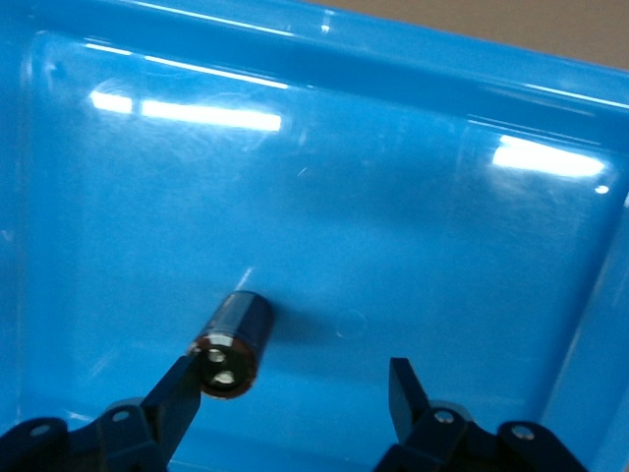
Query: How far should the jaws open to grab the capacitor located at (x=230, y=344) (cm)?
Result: 2.7 cm
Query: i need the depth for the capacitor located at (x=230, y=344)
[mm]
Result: 149 mm
